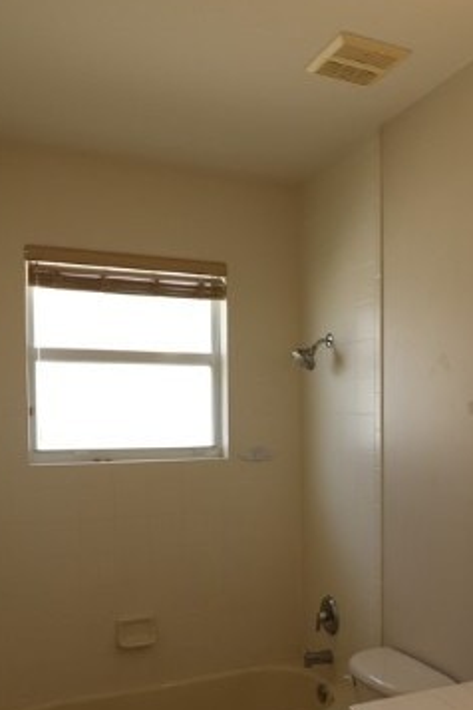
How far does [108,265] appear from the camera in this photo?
2995 millimetres

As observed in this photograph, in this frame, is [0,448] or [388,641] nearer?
[388,641]

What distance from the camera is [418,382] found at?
2.29 m

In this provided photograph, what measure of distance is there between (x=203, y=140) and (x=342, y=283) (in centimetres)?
79

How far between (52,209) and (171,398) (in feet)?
3.02

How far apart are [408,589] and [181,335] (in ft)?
5.11

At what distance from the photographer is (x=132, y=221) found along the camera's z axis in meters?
3.05

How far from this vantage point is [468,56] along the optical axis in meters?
2.09

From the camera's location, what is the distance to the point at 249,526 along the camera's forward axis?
3074mm

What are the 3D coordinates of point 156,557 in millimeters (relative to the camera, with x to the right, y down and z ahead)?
(-352, 913, 2919)

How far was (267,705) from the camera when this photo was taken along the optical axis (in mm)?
2897

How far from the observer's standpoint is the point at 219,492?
10.0ft

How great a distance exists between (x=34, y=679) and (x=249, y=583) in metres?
0.99

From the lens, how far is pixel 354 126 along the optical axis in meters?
2.63

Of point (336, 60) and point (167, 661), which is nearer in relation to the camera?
point (336, 60)

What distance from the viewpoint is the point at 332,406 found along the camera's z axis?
2.91 metres

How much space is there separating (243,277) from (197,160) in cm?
53

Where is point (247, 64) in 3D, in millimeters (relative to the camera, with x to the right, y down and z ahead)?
(50, -878, 2232)

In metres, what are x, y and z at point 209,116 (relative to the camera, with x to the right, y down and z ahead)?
(-0.08, -0.84, 2.61)

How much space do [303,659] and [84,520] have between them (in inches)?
48.5

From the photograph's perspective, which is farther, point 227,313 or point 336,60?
point 227,313
